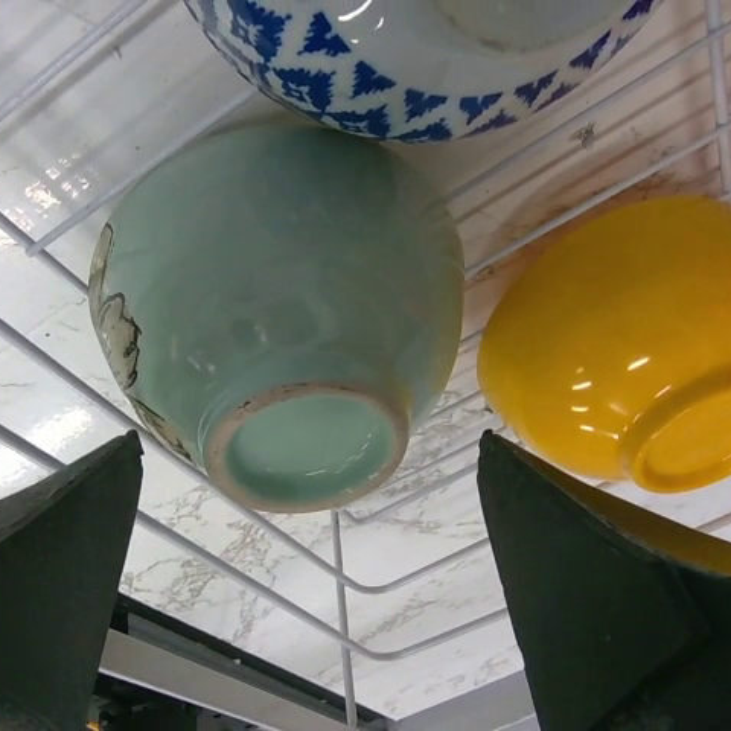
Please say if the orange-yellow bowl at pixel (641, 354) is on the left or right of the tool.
right

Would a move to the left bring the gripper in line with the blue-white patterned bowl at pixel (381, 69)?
nope

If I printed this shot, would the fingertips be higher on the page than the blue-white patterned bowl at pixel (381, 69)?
nope

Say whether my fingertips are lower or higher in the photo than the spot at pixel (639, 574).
higher

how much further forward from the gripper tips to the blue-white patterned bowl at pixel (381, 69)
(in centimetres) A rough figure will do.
approx. 3 centimetres

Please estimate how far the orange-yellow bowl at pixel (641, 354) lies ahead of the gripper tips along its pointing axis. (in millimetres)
approx. 36 millimetres

